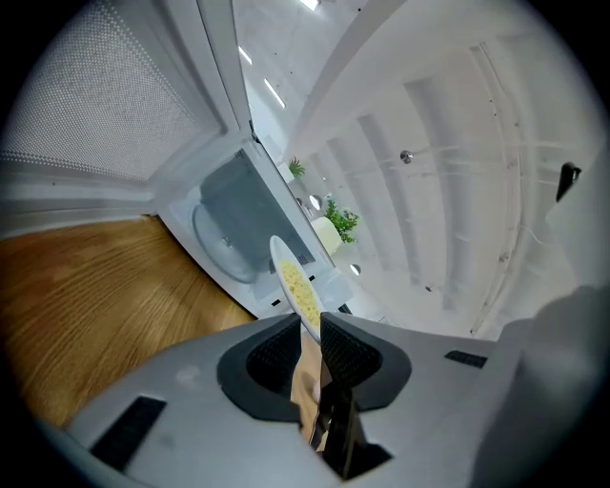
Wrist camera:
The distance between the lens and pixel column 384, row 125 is 2.180 meters.
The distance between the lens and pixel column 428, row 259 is 3.233 meters.
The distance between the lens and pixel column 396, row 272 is 5.219 meters.
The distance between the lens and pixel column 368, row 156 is 3.142 meters.
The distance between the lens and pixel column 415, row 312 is 3.864 meters.
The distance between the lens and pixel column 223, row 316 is 0.253 meters.
